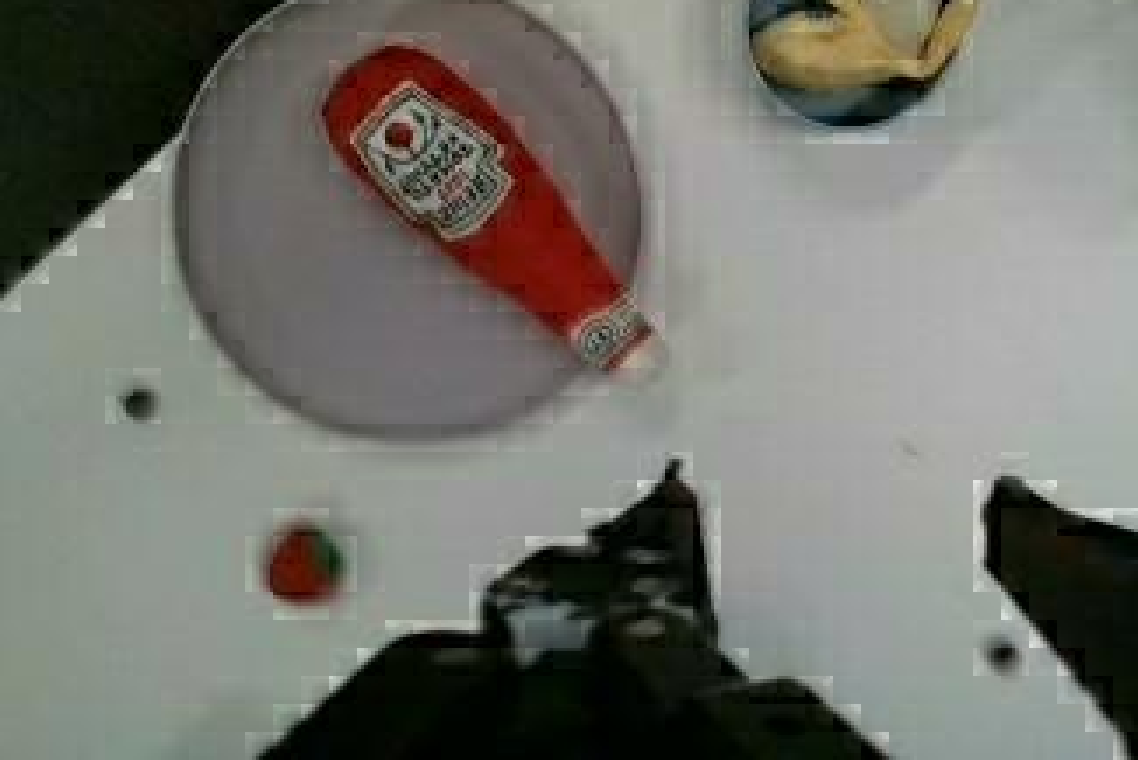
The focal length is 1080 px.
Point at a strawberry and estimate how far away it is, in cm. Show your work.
Pixel: (302, 562)
Edge pixels: (304, 523), (304, 604)
Size in the image = 604 - 523 = 81 px
Real size: about 4.4 cm
Distance = focal length * real size / size in the image = 1080 * 4.4 / 81 = 58.7 cm
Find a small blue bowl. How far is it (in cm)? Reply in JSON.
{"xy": [866, 106], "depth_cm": 58.2}
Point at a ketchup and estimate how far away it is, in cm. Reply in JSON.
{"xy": [484, 211], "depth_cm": 53.7}
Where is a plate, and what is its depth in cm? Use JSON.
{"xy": [285, 295], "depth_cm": 57.3}
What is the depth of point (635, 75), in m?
0.582
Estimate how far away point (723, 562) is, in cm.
58.8
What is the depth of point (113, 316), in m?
0.572
